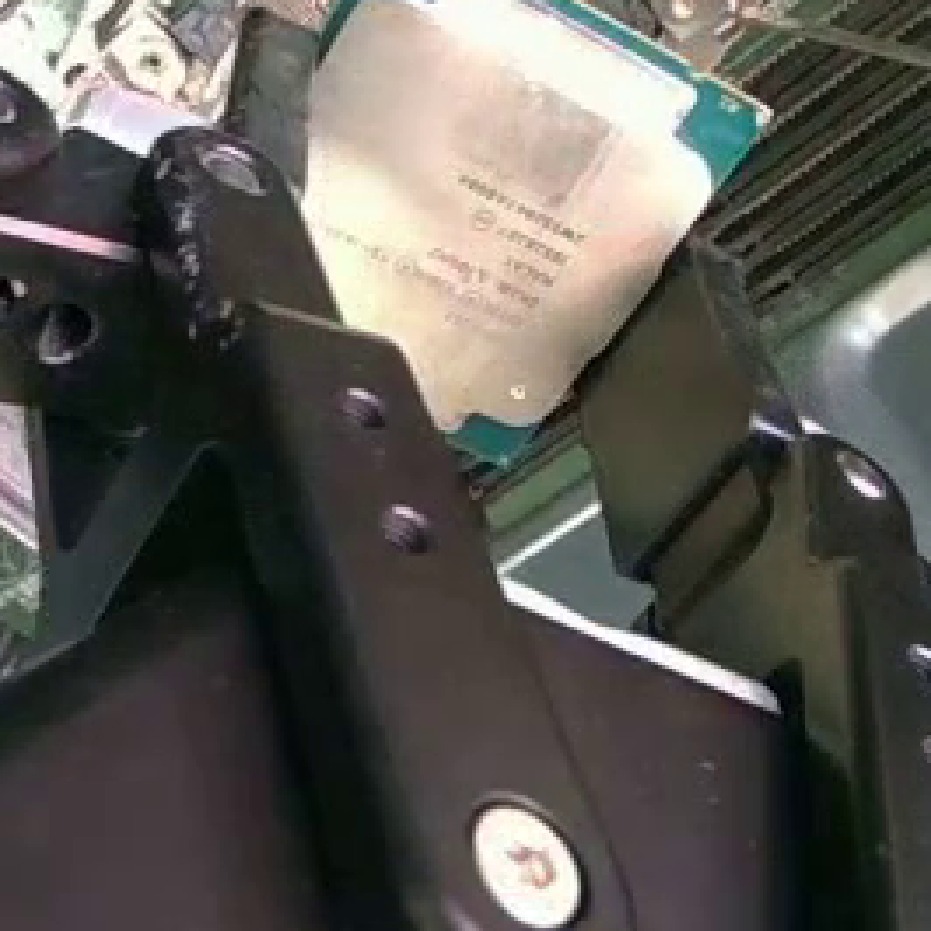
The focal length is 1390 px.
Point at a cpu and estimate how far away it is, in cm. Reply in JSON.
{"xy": [509, 225], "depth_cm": 14.4}
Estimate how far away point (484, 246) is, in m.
0.145
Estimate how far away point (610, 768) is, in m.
0.079
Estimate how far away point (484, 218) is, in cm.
14.4
